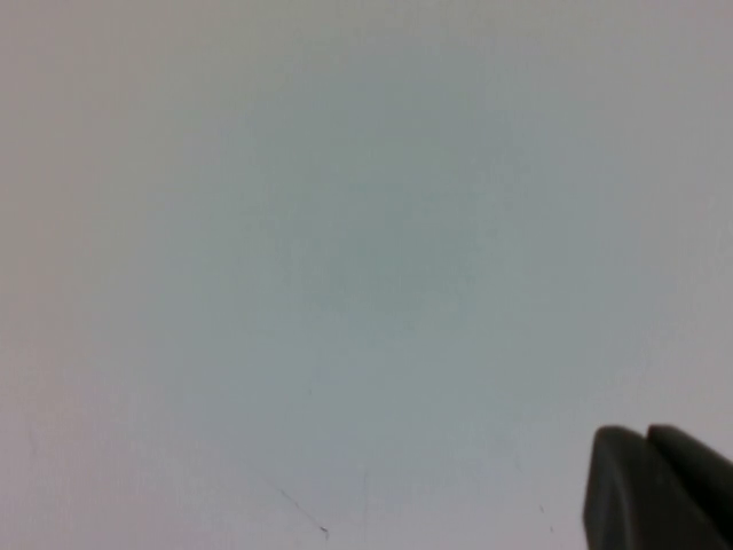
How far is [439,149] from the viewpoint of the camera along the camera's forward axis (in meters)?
0.308

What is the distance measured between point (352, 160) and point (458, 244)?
0.200 feet

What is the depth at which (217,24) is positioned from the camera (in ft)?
1.021

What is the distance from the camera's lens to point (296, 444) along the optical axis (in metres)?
0.324

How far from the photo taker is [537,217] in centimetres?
30.8

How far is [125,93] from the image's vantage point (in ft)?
1.037

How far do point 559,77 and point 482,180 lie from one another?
0.180 ft

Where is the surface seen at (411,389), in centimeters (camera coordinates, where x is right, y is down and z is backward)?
(2.5, 4.9, -31.9)

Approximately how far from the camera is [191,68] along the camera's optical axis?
0.313m

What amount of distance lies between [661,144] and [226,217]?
195mm

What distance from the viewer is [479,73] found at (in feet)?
1.001

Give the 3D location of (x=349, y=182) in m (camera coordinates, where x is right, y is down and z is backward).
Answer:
(-0.003, -0.045, -0.312)

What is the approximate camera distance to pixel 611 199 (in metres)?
0.306

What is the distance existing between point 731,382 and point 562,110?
0.465 ft

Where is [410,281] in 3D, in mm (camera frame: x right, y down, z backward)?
(24, -1, -314)

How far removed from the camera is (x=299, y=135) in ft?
1.024

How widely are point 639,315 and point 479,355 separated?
7.2 cm

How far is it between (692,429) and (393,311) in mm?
144
